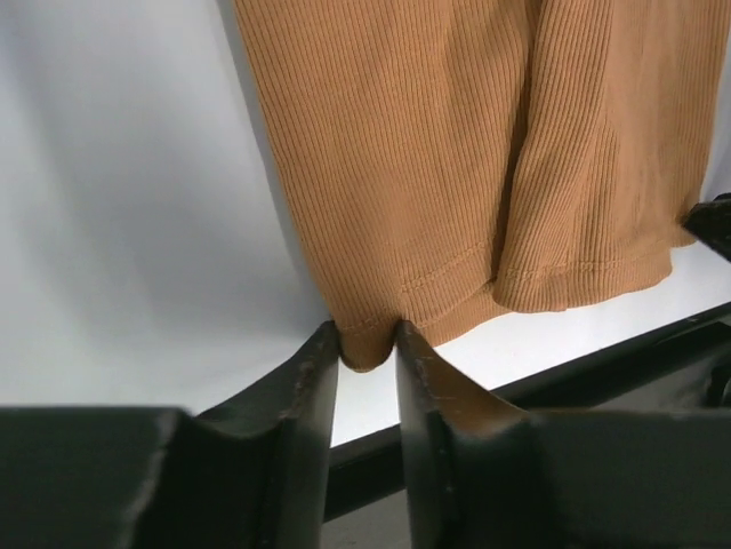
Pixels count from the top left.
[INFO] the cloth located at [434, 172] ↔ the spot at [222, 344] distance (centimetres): 8.4
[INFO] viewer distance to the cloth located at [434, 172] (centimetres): 14.3
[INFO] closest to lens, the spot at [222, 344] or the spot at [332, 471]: spot at [222, 344]
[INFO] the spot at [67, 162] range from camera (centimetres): 10.4
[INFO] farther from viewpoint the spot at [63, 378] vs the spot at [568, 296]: spot at [568, 296]
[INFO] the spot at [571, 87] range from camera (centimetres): 13.9
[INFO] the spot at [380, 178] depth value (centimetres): 13.3
